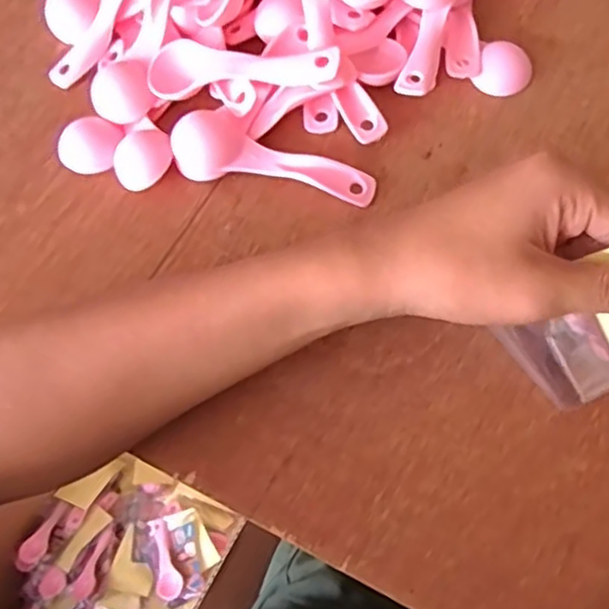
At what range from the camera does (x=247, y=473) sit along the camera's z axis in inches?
13.32

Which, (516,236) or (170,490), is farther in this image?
(170,490)

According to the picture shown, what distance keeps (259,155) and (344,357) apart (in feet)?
0.430

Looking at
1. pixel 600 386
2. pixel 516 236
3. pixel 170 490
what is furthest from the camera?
pixel 170 490

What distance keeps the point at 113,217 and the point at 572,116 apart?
274mm

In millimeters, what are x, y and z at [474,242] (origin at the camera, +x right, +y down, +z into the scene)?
(69, -24, 260)

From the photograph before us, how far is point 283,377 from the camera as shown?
1.163ft

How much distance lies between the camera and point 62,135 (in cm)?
42.6

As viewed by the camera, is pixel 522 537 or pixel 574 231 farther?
pixel 522 537

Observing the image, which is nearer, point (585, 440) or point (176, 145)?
point (585, 440)

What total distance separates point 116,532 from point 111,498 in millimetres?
67

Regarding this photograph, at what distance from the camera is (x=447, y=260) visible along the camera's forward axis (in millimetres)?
261

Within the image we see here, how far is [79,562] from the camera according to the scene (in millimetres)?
1102

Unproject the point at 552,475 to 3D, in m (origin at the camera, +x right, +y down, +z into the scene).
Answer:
(0.121, 0.084, 0.307)

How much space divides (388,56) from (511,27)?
0.083 meters

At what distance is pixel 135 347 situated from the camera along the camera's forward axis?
11.55 inches

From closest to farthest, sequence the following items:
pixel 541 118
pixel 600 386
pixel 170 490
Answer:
pixel 600 386, pixel 541 118, pixel 170 490

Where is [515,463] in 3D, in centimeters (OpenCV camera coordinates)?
(10.4, 7.9, 31.2)

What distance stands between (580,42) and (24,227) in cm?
35.2

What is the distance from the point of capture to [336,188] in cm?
38.8

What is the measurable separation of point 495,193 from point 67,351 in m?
0.189

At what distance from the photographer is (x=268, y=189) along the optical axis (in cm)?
40.2

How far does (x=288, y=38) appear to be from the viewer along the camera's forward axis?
407 mm
